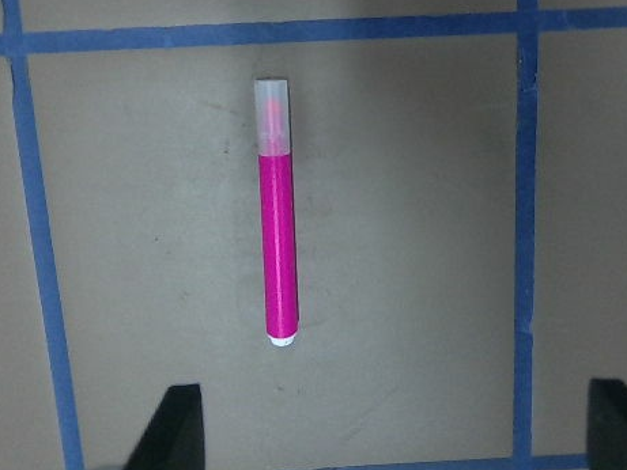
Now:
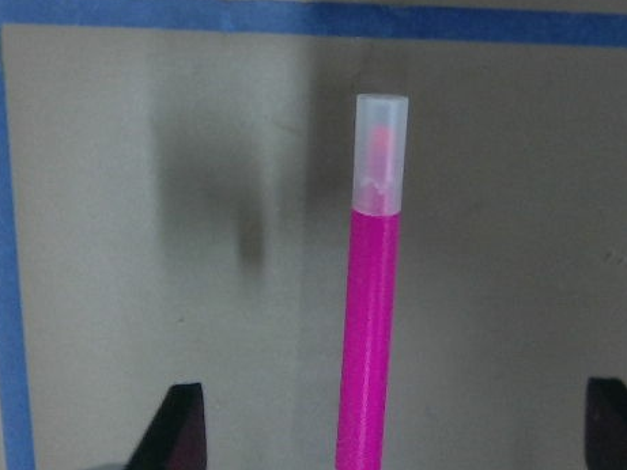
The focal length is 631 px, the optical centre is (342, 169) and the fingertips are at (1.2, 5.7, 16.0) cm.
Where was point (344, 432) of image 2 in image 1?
[269, 302]
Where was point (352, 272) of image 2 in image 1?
[262, 195]
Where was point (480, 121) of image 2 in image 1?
[337, 93]
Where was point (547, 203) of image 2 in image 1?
[390, 143]
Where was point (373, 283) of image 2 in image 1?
[275, 198]
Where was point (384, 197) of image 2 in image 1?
[276, 144]
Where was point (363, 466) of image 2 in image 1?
[283, 324]
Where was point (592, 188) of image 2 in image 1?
[419, 131]
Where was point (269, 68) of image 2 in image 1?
[198, 70]
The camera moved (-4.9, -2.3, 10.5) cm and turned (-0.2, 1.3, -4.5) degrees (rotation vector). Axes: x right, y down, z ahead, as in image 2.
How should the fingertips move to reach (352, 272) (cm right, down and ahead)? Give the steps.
In image 1: (262, 195)
Lens distortion: small
With the camera's turn undone = (262, 195) rotated by (0.2, -1.3, 4.5) degrees = (246, 186)
Parallax in x = 246 - 352 = -106 px
Pixels from centre = 246 - 342 = -96 px
Depth = (focal length * move right - pixels from centre * move ahead) / parallax = (631 * (-4.9) - (-96) * 10.5) / (-106) = (-3091.9 - (-1008)) / (-106) = -2083.9 / (-106) = 19.7 cm
Right of the camera = (x - centre x) * depth / focal length = (352 - 342) * 19.7 / 631 = 0.3 cm
Down from the camera = (y - centre y) * depth / focal length = (272 - 169) * 19.7 / 631 = 3.2 cm
From the fingertips = (right, down, depth) - fingertips = (0.3, 3.2, 19.7) - (1.2, 5.7, 16.0) = (-0.9, -2.5, 3.7) cm
Between the fingers? no
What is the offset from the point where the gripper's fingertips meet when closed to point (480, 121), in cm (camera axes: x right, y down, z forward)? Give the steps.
In image 1: (337, 93)
Lens distortion: small
With the camera's turn undone = (337, 93) rotated by (0.2, -1.3, 4.5) degrees = (329, 90)
Parallax in x = 329 - 480 = -151 px
Pixels from centre = 329 - 342 = -13 px
Depth = (focal length * move right - pixels from centre * move ahead) / parallax = (631 * (-4.9) - (-13) * 10.5) / (-151) = (-3091.9 - (-136.5)) / (-151) = -2955.4 / (-151) = 19.6 cm
Right of the camera = (x - centre x) * depth / focal length = (480 - 342) * 19.6 / 631 = 4.3 cm
Down from the camera = (y - centre y) * depth / focal length = (121 - 169) * 19.6 / 631 = -1.5 cm
From the fingertips = (right, down, depth) - fingertips = (4.3, -1.5, 19.6) - (1.2, 5.7, 16.0) = (3.1, -7.2, 3.6) cm
Between the fingers? no
